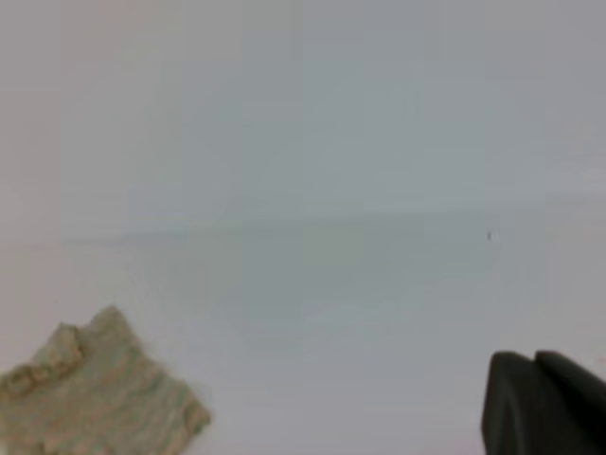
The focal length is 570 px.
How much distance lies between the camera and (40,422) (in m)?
0.354

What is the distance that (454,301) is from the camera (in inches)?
19.63

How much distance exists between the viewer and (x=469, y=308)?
490 mm

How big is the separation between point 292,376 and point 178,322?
4.32 inches

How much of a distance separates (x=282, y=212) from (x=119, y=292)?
0.650 feet

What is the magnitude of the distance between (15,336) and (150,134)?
0.221m

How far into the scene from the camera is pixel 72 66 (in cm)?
50.6

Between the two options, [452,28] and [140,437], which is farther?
[452,28]

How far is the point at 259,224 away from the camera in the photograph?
616 mm

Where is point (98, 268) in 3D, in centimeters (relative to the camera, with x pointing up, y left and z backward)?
(-2.2, 17.8, -53.1)

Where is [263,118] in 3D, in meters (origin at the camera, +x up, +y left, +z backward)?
(0.123, 0.029, -0.566)

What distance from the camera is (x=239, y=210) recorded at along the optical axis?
61.3cm

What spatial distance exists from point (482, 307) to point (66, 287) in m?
0.358

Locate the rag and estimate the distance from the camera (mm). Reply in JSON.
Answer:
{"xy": [96, 392], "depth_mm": 381}

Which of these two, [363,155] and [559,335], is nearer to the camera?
[559,335]

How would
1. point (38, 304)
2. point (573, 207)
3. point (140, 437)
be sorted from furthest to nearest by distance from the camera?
point (573, 207), point (38, 304), point (140, 437)

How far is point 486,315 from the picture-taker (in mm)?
482

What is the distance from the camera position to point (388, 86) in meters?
0.569
